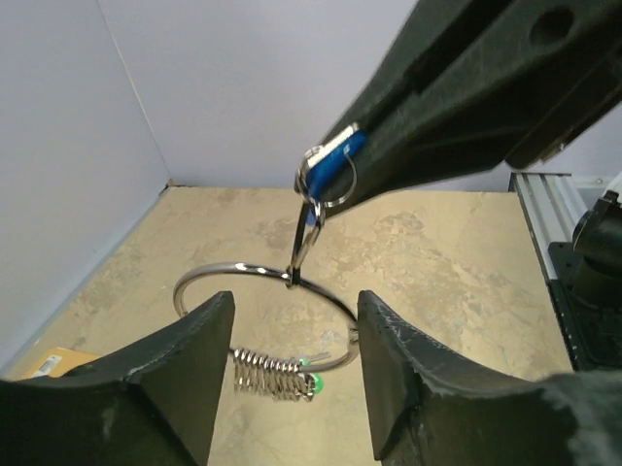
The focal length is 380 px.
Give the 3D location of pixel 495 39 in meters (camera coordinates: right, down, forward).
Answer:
(0.045, -0.049, 0.093)

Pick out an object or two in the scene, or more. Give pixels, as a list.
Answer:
- silver keyring (255,271)

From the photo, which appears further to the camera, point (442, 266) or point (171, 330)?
point (442, 266)

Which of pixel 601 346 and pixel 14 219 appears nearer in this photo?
pixel 601 346

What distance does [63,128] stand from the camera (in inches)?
24.12

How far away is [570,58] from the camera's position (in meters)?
0.106

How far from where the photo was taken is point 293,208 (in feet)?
2.361

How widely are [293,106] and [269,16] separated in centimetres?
15.3

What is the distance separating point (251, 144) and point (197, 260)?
0.919ft

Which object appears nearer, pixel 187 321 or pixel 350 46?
pixel 187 321

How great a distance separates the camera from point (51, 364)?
19.44 inches

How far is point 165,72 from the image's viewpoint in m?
0.723

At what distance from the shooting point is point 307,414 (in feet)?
1.362

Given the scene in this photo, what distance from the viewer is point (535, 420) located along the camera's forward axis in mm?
39

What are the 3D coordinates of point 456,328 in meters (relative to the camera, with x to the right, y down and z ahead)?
(0.177, 0.117, 0.475)

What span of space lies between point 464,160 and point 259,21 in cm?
60.7

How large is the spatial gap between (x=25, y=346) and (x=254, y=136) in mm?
521

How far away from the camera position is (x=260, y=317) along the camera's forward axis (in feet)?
1.728
